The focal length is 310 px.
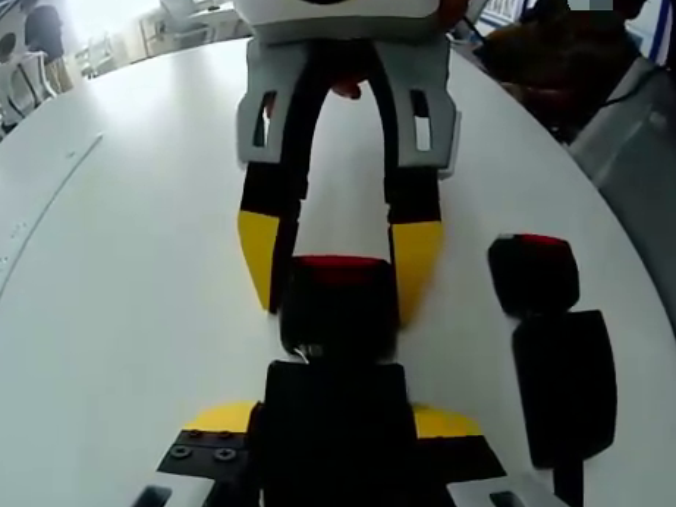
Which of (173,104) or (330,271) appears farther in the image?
(173,104)

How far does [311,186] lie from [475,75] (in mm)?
412

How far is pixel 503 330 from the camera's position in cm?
14.6

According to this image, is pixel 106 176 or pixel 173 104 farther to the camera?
pixel 173 104

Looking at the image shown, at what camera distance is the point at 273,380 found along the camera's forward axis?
10.0 cm

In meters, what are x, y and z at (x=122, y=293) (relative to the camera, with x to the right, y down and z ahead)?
(-0.129, 0.024, 0.153)

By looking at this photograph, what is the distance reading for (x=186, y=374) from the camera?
128 mm

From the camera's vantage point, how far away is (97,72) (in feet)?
7.551

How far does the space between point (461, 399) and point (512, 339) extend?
42mm

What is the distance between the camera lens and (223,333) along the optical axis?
0.467 ft

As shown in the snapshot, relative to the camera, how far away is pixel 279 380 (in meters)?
0.100

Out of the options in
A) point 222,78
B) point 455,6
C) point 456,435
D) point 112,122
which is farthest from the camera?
point 222,78

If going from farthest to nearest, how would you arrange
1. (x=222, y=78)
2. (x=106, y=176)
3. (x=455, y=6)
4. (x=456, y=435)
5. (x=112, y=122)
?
(x=222, y=78) > (x=112, y=122) > (x=106, y=176) > (x=455, y=6) > (x=456, y=435)

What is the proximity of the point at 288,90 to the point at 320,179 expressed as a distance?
9.9 centimetres

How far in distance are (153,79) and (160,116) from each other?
0.211m

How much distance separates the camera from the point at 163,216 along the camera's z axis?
19.3cm

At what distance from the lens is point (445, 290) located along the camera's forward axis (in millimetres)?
161

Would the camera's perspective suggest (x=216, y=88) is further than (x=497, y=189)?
Yes

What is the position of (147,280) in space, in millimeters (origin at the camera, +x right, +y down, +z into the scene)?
(-113, 16, 160)

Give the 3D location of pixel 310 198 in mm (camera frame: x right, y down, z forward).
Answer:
(-18, -37, 205)

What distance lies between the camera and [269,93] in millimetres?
123

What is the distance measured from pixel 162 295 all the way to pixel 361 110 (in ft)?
0.823

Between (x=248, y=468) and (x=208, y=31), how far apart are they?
2.214 metres
